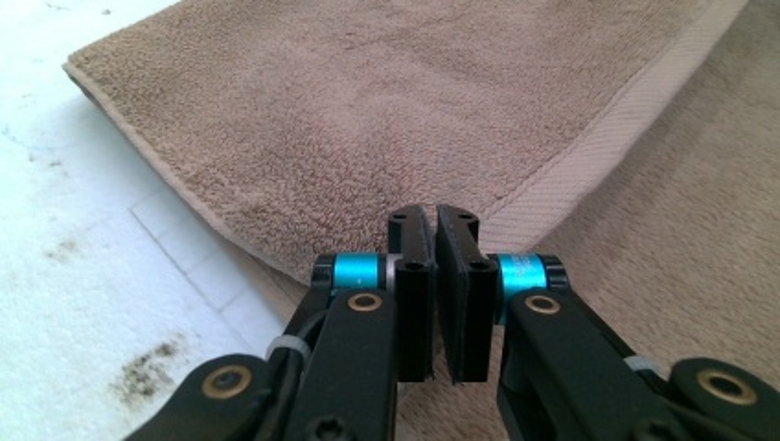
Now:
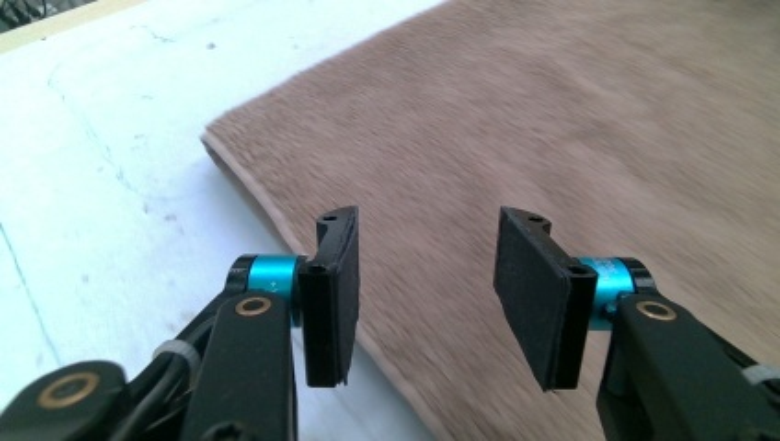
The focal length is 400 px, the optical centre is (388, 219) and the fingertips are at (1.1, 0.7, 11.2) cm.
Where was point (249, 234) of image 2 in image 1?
[133, 174]
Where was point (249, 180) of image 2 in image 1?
[130, 131]
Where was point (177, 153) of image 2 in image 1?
[65, 109]
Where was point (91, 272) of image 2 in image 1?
out of view
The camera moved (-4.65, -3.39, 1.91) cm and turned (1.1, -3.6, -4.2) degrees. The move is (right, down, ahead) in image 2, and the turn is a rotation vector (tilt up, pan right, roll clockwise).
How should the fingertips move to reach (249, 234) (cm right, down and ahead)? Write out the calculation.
In image 1: (133, 174)
Lens distortion: small
Without the rotation = (133, 174) rotated by (-1.1, 3.6, 4.2) degrees = (171, 166)
Disparity in x = 171 - 249 = -78 px
Pixels from centre = 171 - 388 = -217 px
Depth = (focal length * move right - pixels from centre * move ahead) / disparity = (400 * (-4.65) - (-217) * 1.91) / (-78) = (-1860 - (-414.47)) / (-78) = -1445.53 / (-78) = 18.5 cm
Right of the camera = (x - centre x) * depth / focal length = (249 - 388) * 18.5 / 400 = -6.4 cm
Down from the camera = (y - centre y) * depth / focal length = (234 - 219) * 18.5 / 400 = 0.7 cm
Offset = (right, down, depth) - fingertips = (-6.4, 0.7, 18.5) - (1.1, 0.7, 11.2) = (-7.5, 0.0, 7.3) cm
Between the fingers? no
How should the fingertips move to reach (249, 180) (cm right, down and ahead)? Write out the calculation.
In image 1: (130, 131)
Lens distortion: small
Without the rotation = (130, 131) rotated by (-1.1, 3.6, 4.2) degrees = (172, 125)
Disparity in x = 172 - 249 = -77 px
Pixels from centre = 172 - 388 = -216 px
Depth = (focal length * move right - pixels from centre * move ahead) / disparity = (400 * (-4.65) - (-216) * 1.91) / (-77) = (-1860 - (-412.56)) / (-77) = -1447.44 / (-77) = 18.8 cm
Right of the camera = (x - centre x) * depth / focal length = (249 - 388) * 18.8 / 400 = -6.5 cm
Down from the camera = (y - centre y) * depth / focal length = (180 - 219) * 18.8 / 400 = -1.8 cm
Offset = (right, down, depth) - fingertips = (-6.5, -1.8, 18.8) - (1.1, 0.7, 11.2) = (-7.6, -2.5, 7.6) cm
Between the fingers? no
